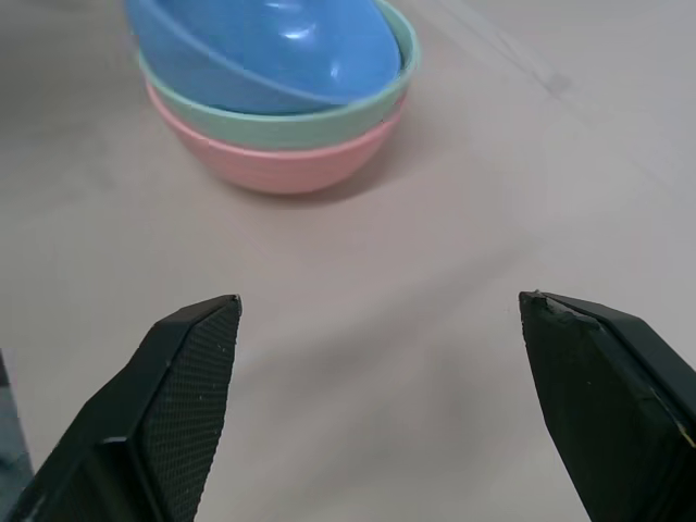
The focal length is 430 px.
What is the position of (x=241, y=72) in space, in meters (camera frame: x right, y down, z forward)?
(-0.040, -0.075, 0.169)

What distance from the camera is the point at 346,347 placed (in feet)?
0.63

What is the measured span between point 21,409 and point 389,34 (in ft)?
0.82

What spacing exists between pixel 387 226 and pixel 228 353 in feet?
0.53

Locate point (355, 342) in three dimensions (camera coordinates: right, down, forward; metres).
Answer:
(0.006, 0.037, 0.195)

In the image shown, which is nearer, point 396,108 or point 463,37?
point 396,108

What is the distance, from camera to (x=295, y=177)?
212 millimetres

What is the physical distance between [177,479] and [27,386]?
156 millimetres

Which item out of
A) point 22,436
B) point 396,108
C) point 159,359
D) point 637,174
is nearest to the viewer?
point 159,359

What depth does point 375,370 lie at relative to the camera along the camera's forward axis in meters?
0.18

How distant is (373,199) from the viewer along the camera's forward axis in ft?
0.82

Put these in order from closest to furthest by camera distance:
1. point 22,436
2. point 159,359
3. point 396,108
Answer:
1. point 159,359
2. point 22,436
3. point 396,108

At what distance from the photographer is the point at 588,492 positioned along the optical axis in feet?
0.24

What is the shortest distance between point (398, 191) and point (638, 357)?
19.9 cm

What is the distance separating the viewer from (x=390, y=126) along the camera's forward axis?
21.9 centimetres

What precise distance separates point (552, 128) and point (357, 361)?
241mm

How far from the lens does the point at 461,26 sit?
1.214ft

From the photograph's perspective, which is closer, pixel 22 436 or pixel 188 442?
pixel 188 442

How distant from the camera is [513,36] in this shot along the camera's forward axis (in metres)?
0.37

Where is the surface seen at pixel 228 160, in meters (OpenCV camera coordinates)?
(-0.054, -0.047, 0.202)

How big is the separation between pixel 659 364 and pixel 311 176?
173 millimetres

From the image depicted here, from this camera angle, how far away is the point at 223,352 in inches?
3.47

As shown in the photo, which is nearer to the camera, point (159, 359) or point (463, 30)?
point (159, 359)
